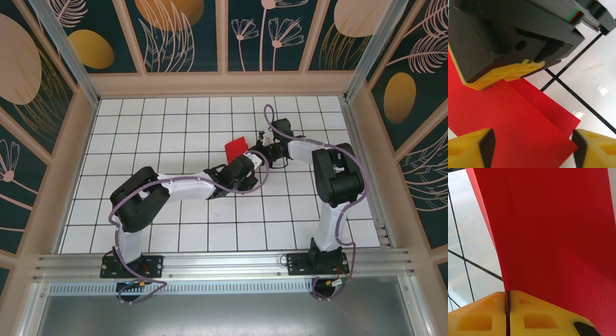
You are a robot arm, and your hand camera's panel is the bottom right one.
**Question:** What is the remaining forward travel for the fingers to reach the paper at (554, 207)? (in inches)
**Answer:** approx. 1.1 in

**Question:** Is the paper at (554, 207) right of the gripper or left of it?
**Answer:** right

